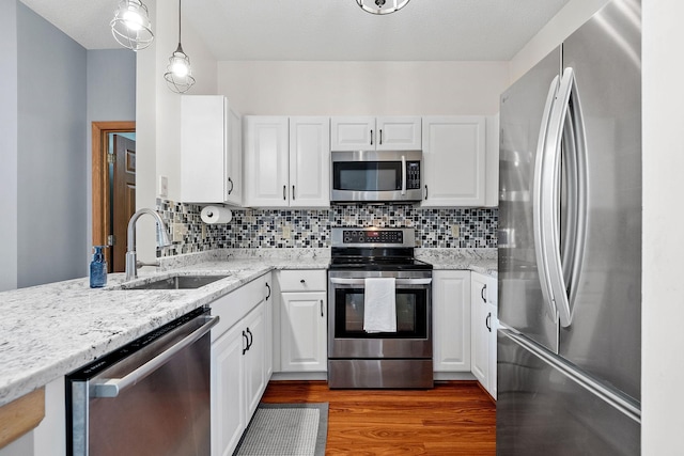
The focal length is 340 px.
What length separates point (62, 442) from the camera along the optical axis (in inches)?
25.9

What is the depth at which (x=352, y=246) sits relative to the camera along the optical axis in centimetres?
296

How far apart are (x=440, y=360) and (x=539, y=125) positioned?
6.32ft

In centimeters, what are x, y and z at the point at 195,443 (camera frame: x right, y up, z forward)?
(-50, -74, 115)

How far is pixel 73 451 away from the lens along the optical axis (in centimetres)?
67

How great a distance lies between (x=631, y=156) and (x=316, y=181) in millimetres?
2163

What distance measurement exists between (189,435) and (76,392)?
564 mm

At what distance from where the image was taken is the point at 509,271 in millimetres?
1215

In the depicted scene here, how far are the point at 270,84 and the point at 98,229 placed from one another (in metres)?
1.95

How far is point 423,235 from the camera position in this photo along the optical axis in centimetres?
300

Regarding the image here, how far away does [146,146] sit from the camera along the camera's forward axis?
201cm

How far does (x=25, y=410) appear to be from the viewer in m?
0.56

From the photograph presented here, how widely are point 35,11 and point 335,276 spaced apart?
114 inches

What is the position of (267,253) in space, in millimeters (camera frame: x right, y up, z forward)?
(-660, -228, 2990)

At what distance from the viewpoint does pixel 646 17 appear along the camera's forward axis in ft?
1.90

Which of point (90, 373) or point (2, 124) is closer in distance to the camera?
point (90, 373)

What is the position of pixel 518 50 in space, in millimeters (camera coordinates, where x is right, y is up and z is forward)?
(1479, 1484, 2812)

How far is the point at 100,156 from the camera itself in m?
2.95

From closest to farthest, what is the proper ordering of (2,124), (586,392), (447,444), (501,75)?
(586,392)
(447,444)
(2,124)
(501,75)

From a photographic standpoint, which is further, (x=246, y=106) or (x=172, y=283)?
(x=246, y=106)

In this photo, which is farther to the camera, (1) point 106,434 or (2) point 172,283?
(2) point 172,283

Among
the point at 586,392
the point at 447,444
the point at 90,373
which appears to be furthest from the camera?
the point at 447,444

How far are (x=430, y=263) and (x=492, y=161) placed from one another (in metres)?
0.95
